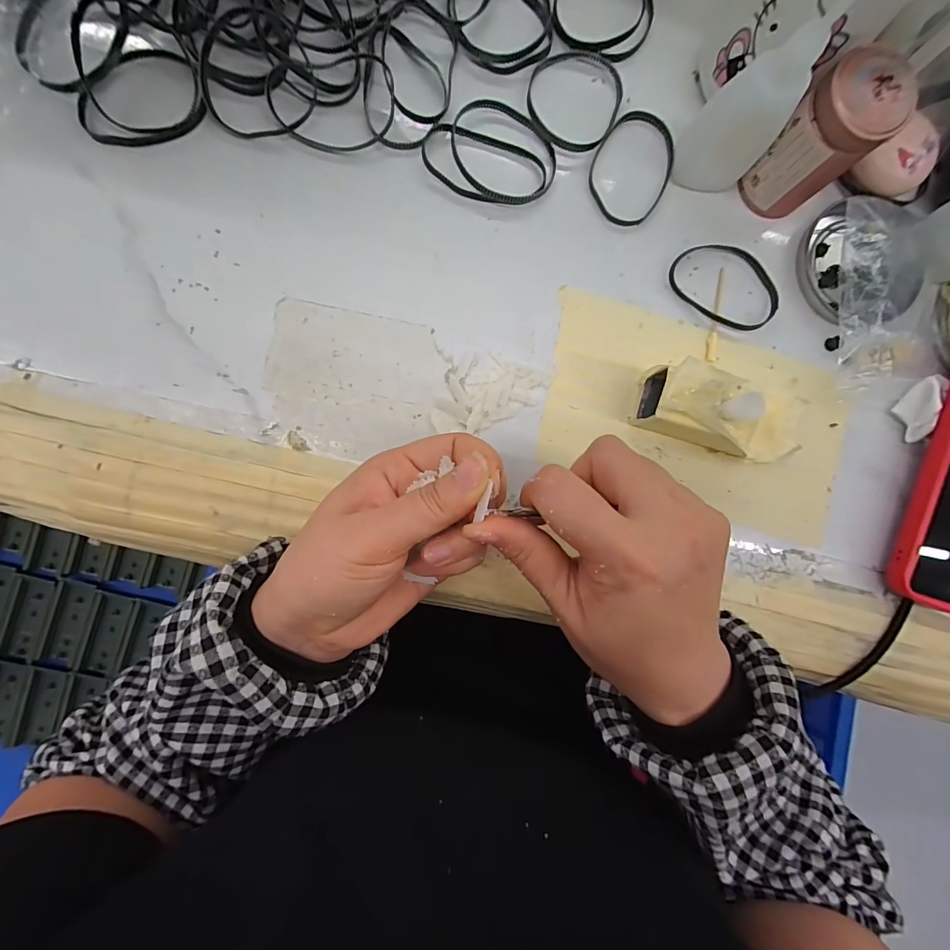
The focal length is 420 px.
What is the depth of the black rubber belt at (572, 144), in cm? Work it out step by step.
Edges: (574, 50), (574, 153)
True span ≈ 6.2 cm
Span in pixels = 153 - 50 = 103 px
Distance = focal length × true span / span in pixels = 420 × 6.2 / 103 = 25.3 cm
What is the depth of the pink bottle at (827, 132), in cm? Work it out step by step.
Edges: (739, 193), (910, 65)
True span ≈ 11.7 cm
Span in pixels = √((910 - 739)² + (193 - 65)²) = 214 px
Distance = focal length × true span / span in pixels = 420 × 11.7 / 214 = 23.0 cm
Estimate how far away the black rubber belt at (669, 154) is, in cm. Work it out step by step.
Edges: (631, 110), (631, 227)
True span ≈ 7.1 cm
Span in pixels = 227 - 110 = 117 px
Distance = focal length × true span / span in pixels = 420 × 7.1 / 117 = 25.5 cm
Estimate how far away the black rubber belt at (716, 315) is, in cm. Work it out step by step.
Edges: (669, 287), (776, 287)
True span ≈ 6.6 cm
Span in pixels = 776 - 669 = 107 px
Distance = focal length × true span / span in pixels = 420 × 6.6 / 107 = 25.9 cm
